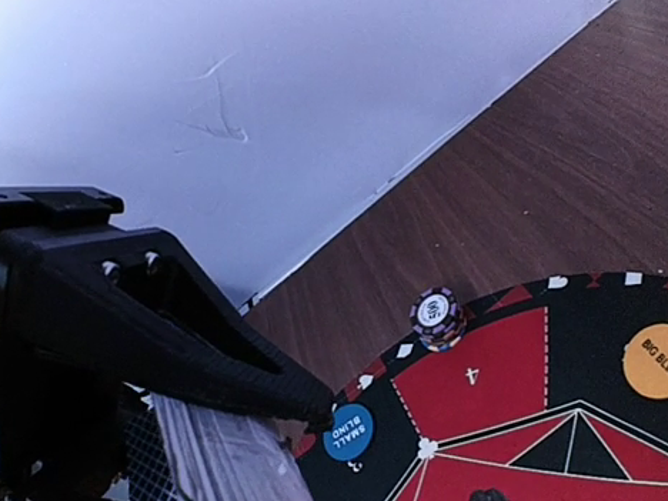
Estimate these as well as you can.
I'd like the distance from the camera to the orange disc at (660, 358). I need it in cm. About 24.6 centimeters from the camera.
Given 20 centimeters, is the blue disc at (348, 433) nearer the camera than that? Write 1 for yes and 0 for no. 0
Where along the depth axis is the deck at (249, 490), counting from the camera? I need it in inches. 3.0 inches or so.
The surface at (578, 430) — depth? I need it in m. Roughly 0.260 meters from the viewpoint.
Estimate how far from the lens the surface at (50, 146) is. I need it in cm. 46.5 centimeters, roughly.
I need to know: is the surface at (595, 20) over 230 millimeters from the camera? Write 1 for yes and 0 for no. 1
